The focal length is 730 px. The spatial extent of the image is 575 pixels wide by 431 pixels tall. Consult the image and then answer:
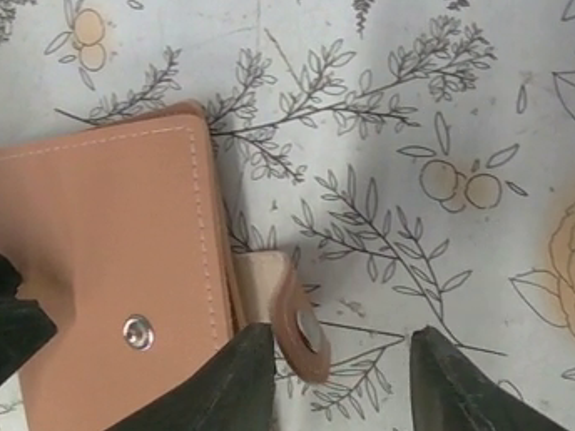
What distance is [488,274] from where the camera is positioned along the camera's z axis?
6.45 inches

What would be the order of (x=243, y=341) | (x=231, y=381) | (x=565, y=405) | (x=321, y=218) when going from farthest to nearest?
(x=321, y=218) > (x=565, y=405) > (x=243, y=341) > (x=231, y=381)

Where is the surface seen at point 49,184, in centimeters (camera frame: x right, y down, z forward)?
(-6.1, -0.8, 19.4)

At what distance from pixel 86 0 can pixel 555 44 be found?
0.12 meters

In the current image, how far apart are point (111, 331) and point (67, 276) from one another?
0.02m

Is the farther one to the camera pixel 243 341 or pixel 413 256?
pixel 413 256

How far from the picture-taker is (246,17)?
0.18 m

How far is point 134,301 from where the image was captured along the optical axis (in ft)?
0.60

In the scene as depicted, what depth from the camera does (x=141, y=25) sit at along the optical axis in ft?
0.64

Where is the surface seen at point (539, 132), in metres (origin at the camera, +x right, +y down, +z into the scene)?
(0.055, -0.018, 0.156)

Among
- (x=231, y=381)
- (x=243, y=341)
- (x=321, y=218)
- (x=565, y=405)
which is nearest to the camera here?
(x=231, y=381)

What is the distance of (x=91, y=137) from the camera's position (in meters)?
0.19

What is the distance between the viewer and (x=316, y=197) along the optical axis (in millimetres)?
180

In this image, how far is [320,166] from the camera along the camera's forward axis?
7.04 inches

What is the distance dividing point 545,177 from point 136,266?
100 millimetres

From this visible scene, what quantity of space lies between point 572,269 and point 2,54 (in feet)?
0.55

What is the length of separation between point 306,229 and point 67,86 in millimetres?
81

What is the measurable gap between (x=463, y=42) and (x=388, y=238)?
4.8 centimetres

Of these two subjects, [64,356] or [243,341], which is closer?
[243,341]

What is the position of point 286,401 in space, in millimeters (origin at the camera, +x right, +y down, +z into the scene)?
(0, 50, 191)

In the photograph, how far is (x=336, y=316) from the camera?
182 mm

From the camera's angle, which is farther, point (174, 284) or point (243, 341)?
point (174, 284)

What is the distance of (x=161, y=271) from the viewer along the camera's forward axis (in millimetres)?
179
